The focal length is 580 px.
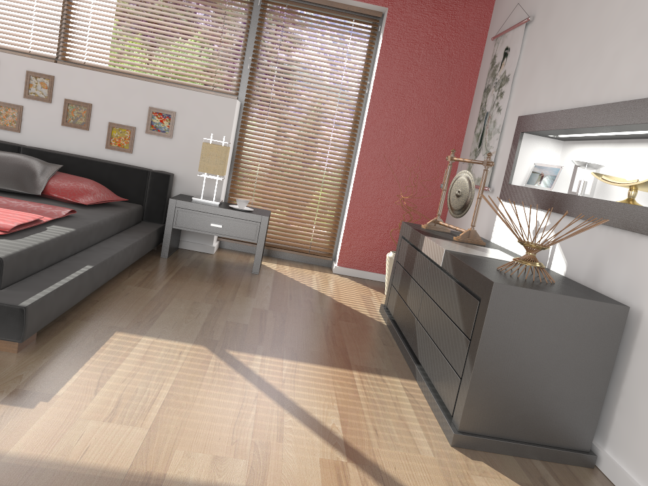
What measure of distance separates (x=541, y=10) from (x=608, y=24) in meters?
0.92

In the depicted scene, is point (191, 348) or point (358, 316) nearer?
point (191, 348)

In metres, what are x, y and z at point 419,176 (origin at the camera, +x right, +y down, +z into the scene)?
(0.76, -0.53, 4.64)

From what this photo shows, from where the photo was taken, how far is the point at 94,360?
2193mm

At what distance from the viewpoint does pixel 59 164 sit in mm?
4195

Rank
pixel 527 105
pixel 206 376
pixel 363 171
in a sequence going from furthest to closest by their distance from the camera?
1. pixel 363 171
2. pixel 527 105
3. pixel 206 376

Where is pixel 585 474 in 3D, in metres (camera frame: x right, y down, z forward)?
(0.92, 0.82, 2.05)

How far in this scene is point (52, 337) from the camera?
2.34 metres

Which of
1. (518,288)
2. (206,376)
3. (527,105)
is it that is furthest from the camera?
(527,105)

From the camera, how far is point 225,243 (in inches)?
191

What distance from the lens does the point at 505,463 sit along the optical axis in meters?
2.02

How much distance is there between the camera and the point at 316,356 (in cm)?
271

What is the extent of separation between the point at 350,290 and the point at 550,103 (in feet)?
6.10

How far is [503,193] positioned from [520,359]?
1.68 m

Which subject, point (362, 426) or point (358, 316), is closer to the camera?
point (362, 426)

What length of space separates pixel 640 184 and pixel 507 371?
965mm

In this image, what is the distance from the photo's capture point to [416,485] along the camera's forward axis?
1.76 meters

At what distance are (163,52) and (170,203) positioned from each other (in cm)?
134

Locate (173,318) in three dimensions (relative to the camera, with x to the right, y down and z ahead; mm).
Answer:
(-737, 371, 2842)

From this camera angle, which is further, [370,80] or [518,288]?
[370,80]

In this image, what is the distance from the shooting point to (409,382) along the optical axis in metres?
2.61

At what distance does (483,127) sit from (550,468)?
2660mm

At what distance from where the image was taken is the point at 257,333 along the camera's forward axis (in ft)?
9.39
